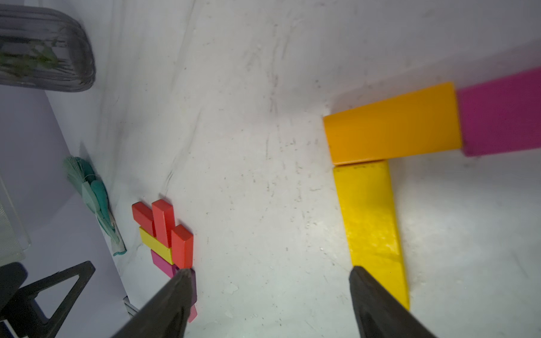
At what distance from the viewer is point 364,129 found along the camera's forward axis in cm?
11.1

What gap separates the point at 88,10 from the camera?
0.266 metres

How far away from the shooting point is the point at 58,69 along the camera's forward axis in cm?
28.8

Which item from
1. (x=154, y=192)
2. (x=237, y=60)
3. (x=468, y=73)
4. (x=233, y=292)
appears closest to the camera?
(x=468, y=73)

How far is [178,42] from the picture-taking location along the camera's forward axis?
0.190 m

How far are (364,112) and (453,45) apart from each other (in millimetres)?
46

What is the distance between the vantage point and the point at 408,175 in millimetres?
119

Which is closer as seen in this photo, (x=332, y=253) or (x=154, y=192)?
(x=332, y=253)

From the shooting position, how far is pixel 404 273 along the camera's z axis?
123 millimetres

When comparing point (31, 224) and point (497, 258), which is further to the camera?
point (31, 224)

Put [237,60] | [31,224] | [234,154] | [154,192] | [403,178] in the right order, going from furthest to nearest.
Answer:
[31,224] > [154,192] > [234,154] > [237,60] > [403,178]

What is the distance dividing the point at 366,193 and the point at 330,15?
100mm

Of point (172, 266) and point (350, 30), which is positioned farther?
point (172, 266)

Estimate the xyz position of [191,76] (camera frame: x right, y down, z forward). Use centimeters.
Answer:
(-7.8, -8.4, 19.3)

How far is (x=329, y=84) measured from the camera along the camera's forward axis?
0.128 meters

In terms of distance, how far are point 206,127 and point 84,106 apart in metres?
0.337

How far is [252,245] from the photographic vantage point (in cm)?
21.2

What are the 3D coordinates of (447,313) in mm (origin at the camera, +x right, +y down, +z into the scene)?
(111, 84, 128)

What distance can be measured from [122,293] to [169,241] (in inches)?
20.50

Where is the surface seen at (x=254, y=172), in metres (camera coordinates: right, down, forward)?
(-0.015, 0.002, 0.184)

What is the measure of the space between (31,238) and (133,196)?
14.91 inches

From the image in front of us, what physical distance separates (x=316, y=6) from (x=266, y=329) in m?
0.294

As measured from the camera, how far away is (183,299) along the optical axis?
8.9cm
